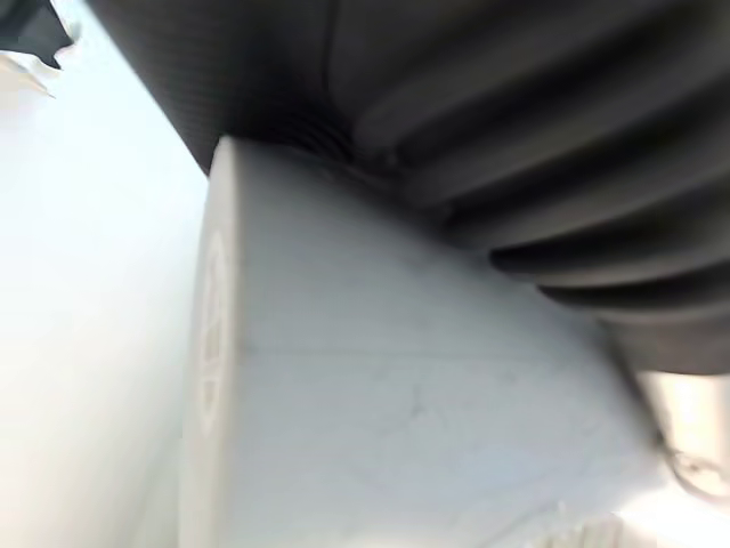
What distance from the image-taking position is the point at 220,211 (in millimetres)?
59

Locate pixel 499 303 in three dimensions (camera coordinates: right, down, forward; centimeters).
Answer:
(2.6, 0.4, 7.3)

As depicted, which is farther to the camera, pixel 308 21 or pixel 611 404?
pixel 611 404

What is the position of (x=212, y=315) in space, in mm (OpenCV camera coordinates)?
(-28, 5, 61)

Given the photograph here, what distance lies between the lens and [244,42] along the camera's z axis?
1.63 inches

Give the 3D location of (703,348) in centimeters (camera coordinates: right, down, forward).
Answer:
(6.0, 1.2, 6.3)

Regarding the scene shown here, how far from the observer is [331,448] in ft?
0.17

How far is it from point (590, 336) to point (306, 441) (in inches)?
2.59

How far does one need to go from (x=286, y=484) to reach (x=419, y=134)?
2.18 inches

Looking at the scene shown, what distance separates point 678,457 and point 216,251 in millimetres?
102

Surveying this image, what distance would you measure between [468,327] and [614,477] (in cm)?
4.8

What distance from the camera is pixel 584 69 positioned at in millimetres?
41

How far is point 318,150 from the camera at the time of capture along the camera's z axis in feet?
0.20

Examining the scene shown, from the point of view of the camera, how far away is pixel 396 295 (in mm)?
63

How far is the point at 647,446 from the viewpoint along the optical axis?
0.08 metres

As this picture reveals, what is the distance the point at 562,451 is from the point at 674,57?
0.07m

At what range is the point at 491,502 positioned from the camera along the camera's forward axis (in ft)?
0.21

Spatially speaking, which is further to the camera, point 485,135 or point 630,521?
point 630,521

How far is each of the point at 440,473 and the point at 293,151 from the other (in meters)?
0.06

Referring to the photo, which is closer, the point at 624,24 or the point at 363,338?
the point at 624,24

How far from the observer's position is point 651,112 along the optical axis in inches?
1.65
